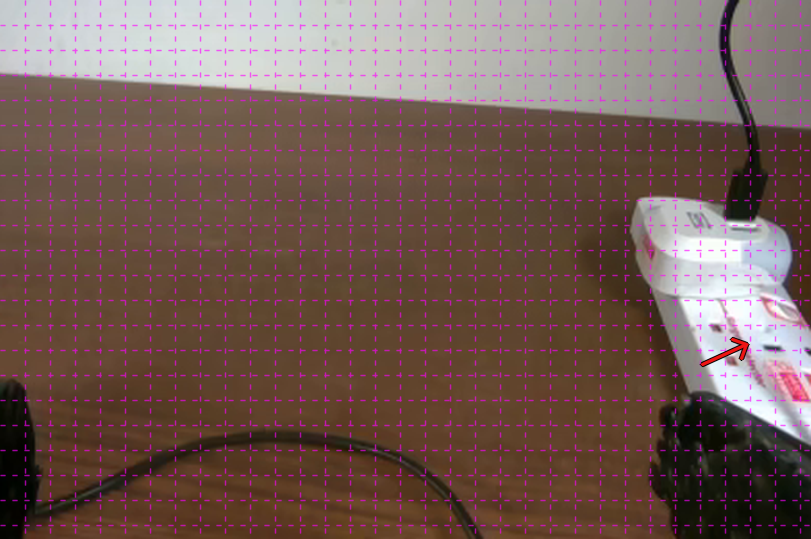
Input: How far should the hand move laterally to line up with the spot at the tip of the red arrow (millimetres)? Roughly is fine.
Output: 184mm right
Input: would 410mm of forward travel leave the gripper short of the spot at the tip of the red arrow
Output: No
